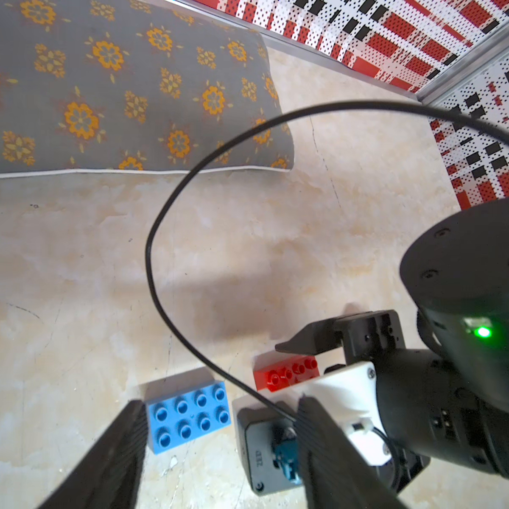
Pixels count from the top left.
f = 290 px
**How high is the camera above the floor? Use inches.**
approximately 10.0 in

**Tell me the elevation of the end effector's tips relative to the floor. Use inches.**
approximately 6.2 in

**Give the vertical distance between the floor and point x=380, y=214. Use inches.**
approximately 0.0 in

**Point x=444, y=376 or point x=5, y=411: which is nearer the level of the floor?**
point x=5, y=411

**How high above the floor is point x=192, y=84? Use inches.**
approximately 2.3 in

